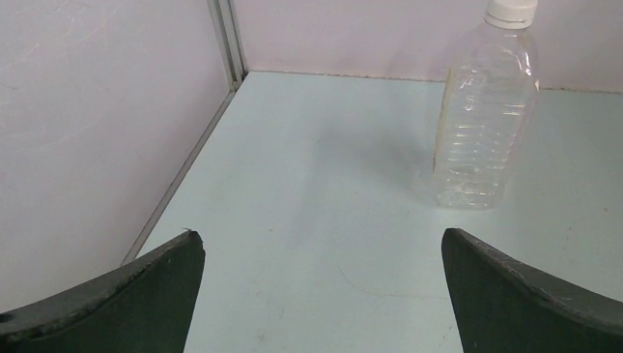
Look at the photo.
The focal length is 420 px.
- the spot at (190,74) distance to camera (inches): 25.2
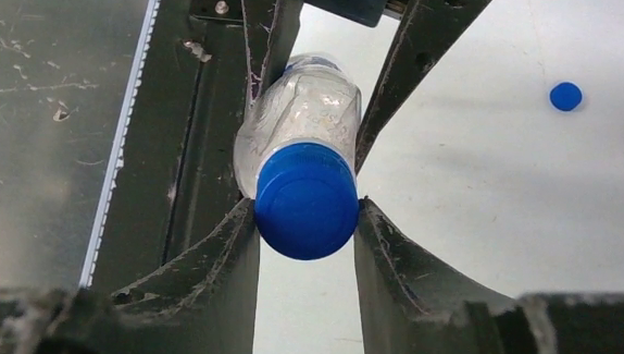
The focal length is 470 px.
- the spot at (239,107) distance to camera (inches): 18.7
